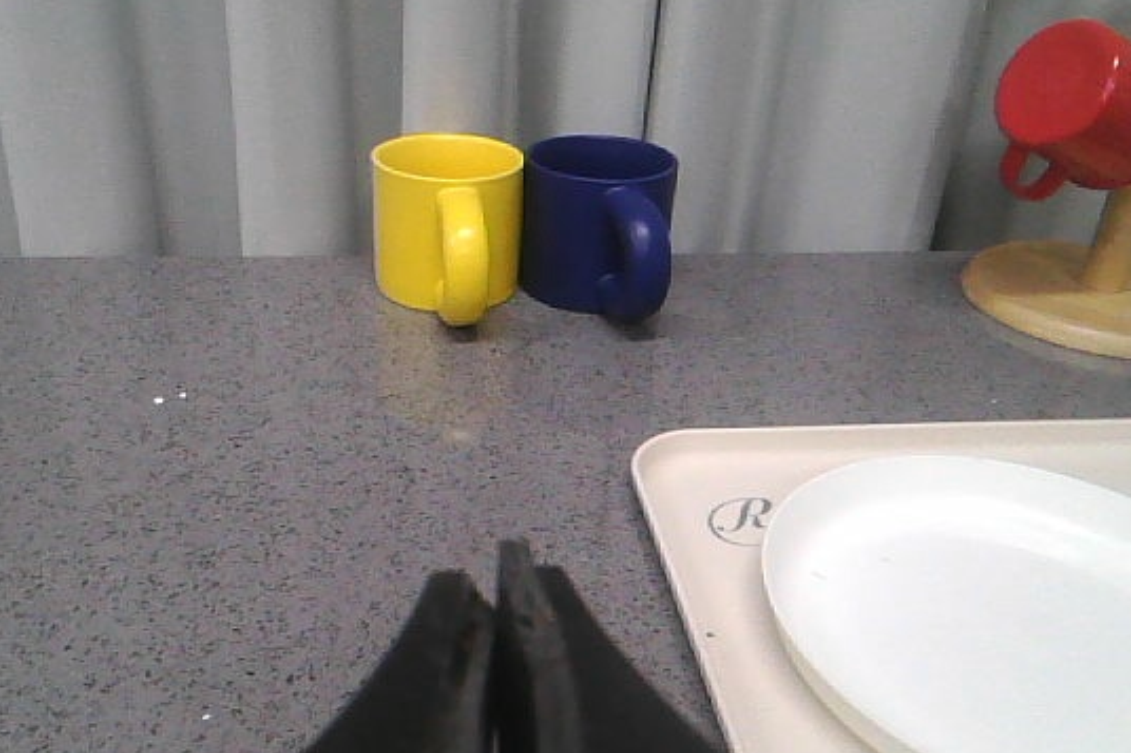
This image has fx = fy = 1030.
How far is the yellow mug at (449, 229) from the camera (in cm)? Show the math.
True span ≈ 8.4 cm
Opposite edges: (374, 229), (520, 229)
Apparent span = 520 - 374 = 146 px
Depth = focal length * true span / apparent span = 1030 * 8.4 / 146 = 59.3 cm
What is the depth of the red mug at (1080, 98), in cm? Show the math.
True span ≈ 8.3 cm
Opposite edges: (1080, 20), (1080, 184)
Apparent span = 184 - 20 = 164 px
Depth = focal length * true span / apparent span = 1030 * 8.3 / 164 = 52.1 cm
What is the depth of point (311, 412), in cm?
50.0
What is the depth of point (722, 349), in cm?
57.1
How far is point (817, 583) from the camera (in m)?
0.395
